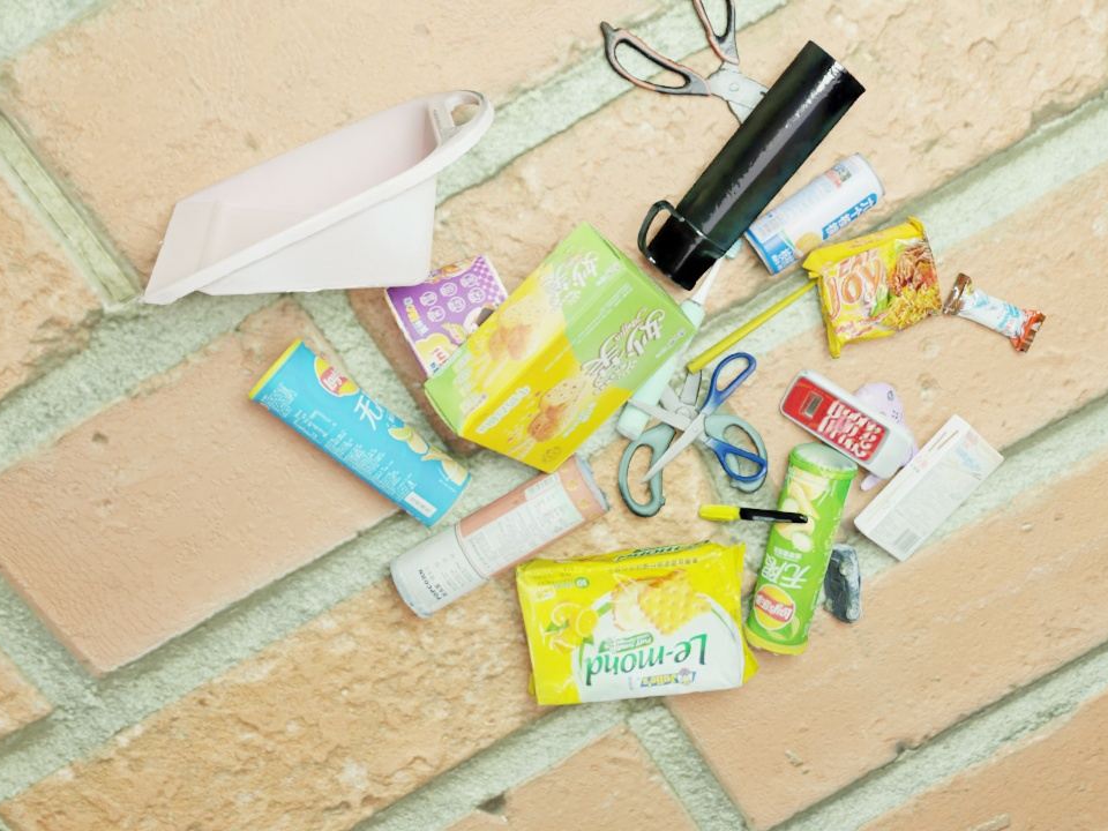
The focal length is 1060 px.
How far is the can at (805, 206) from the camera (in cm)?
100.9
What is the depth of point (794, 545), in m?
1.070
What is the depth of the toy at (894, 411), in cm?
109.5
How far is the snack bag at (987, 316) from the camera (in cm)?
108.1
